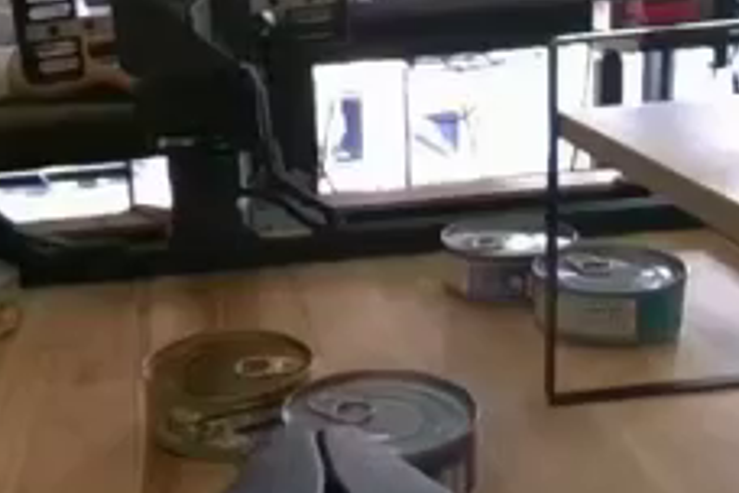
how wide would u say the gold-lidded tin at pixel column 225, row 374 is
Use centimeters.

6.9 centimeters

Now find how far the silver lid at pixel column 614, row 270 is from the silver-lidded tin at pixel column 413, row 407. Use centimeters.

20.6 centimeters

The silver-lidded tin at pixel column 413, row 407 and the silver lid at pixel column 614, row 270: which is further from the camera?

the silver lid

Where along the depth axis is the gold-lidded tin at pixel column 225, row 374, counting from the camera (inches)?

20.4 inches

